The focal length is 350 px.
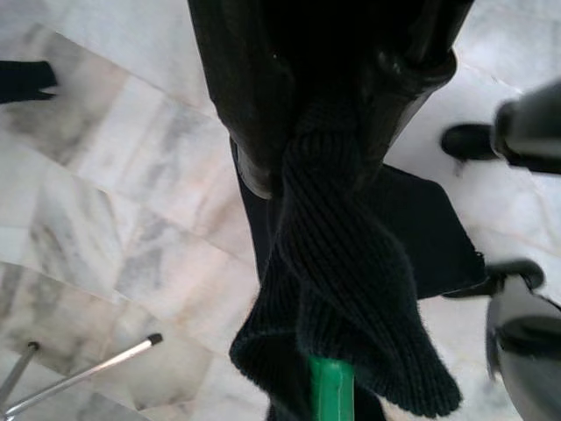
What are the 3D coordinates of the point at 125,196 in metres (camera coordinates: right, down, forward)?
(-0.390, -0.054, 0.895)

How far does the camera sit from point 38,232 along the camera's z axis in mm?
993

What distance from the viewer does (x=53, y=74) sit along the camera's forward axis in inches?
34.34

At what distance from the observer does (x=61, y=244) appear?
97.5 centimetres

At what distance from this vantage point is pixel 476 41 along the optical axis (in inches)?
25.48

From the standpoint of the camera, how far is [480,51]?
648 millimetres

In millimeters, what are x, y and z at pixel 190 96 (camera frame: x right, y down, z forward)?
(-203, -276, 807)

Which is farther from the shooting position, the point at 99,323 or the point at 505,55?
the point at 99,323

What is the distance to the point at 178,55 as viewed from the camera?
799 mm

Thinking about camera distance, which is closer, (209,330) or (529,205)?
(529,205)

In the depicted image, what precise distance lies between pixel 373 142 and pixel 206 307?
2.893ft

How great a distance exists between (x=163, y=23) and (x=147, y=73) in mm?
116

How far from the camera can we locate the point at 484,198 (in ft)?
2.219

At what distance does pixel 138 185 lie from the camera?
881 mm

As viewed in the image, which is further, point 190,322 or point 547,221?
point 190,322

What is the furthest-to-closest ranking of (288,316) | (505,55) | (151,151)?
(151,151)
(505,55)
(288,316)

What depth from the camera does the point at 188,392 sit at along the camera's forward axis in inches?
37.52

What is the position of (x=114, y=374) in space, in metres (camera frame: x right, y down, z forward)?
(-0.470, 0.450, 1.000)

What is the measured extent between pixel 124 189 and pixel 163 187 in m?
0.115

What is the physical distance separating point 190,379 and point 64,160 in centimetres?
67.3

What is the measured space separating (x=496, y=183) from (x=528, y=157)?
13.19 inches

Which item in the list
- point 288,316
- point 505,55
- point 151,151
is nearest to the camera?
point 288,316

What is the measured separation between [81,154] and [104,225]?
19.4 cm
